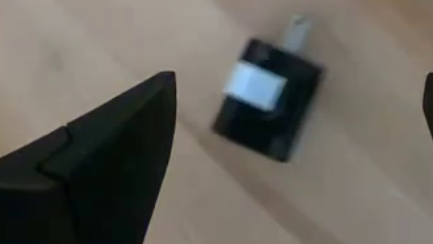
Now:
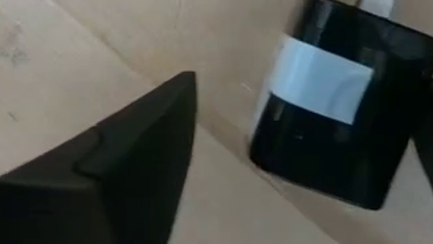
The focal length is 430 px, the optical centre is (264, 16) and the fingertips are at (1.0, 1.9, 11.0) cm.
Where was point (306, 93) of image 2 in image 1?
[246, 92]
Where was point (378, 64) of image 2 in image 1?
[290, 76]
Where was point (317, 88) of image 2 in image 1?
[253, 89]
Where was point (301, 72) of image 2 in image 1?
[244, 80]
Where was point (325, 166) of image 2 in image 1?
[255, 135]
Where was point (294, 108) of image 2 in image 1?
[239, 100]
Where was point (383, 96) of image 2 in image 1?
[291, 95]
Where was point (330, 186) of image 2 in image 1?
[257, 146]
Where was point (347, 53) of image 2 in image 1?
[273, 70]
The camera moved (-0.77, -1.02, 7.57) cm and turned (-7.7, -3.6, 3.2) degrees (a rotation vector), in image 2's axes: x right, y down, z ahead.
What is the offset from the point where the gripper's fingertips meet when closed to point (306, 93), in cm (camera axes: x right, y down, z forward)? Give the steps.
Match in image 1: (246, 92)
Lens distortion: small
Without the rotation = (246, 92) rotated by (7.7, 3.6, -3.2) degrees = (276, 34)
Shift in y = 34 − 93 = -59 px
Pixels from centre = 34 − 16 = 18 px
Depth = (focal length × move down − pixels from centre × move ahead) / shift = (430 × (-1.02) − 18 × 7.57) / (-59) = (-438.6 − 136.26) / (-59) = -574.86 / (-59) = 9.7 cm
Right of the camera = (x − centre x) × depth / focal length = (306 − 264) × 9.7 / 430 = 0.9 cm
Down from the camera = (y − centre y) × depth / focal length = (93 − 16) × 9.7 / 430 = 1.7 cm
Offset = (right, down, depth) − fingertips = (0.9, 1.7, 9.7) − (1.0, 1.9, 11.0) = (-0.1, -0.2, -1.3) cm
Would closing now pinch that exact spot? yes
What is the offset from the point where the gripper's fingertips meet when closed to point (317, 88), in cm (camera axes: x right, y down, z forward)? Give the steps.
Match in image 1: (253, 89)
Lens distortion: small
Without the rotation = (253, 89) rotated by (7.7, 3.6, -3.2) degrees = (282, 30)
Shift in y = 30 − 88 = -58 px
Pixels from centre = 30 − 16 = 14 px
Depth = (focal length × move down − pixels from centre × move ahead) / shift = (430 × (-1.02) − 14 × 7.57) / (-58) = (-438.6 − 105.98) / (-58) = -544.58 / (-58) = 9.4 cm
Right of the camera = (x − centre x) × depth / focal length = (317 − 264) × 9.4 / 430 = 1.2 cm
Down from the camera = (y − centre y) × depth / focal length = (88 − 16) × 9.4 / 430 = 1.6 cm
Offset = (right, down, depth) − fingertips = (1.2, 1.6, 9.4) − (1.0, 1.9, 11.0) = (0.2, -0.3, -1.6) cm
Would closing now pinch that exact spot? yes
